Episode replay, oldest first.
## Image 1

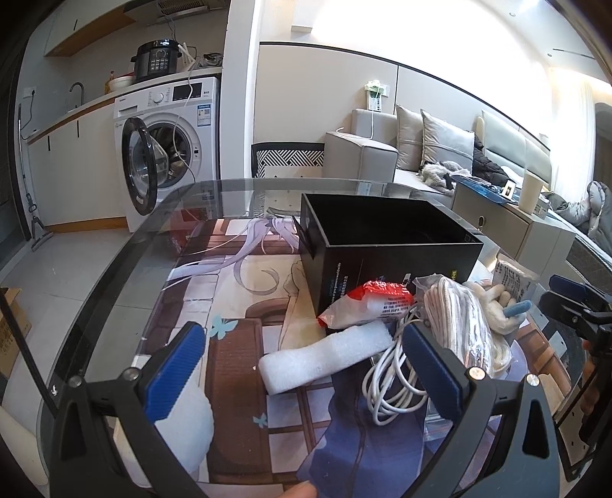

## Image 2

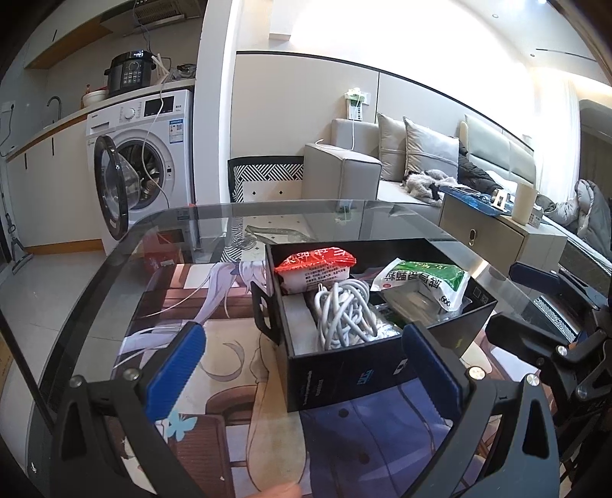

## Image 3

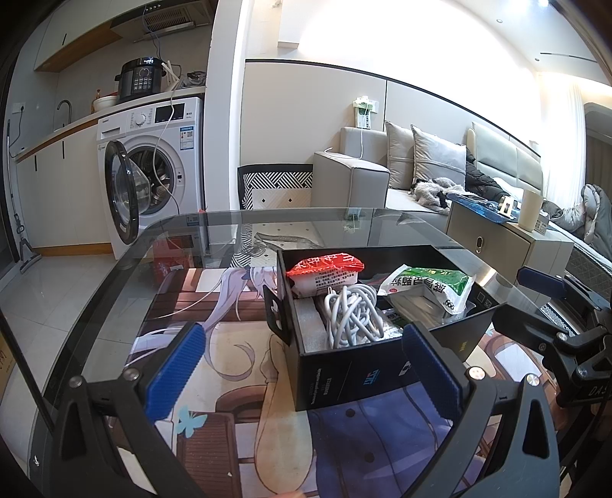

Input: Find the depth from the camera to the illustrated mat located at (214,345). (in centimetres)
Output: 20.0
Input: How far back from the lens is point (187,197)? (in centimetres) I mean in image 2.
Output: 102.1
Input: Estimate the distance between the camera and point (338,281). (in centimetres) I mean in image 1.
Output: 18.7
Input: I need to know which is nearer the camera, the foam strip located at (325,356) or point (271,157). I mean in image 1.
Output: foam strip located at (325,356)
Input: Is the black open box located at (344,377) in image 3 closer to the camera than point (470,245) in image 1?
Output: Yes.
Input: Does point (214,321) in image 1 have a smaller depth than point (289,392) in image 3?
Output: No.
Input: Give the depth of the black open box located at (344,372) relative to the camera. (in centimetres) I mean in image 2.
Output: 12.6
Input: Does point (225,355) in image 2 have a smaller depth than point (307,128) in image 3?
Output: Yes.
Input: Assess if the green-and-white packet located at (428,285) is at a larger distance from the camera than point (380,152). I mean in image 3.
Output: No.
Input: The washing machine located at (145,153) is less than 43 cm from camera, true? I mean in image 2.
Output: No.
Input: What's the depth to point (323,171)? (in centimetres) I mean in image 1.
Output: 166.9
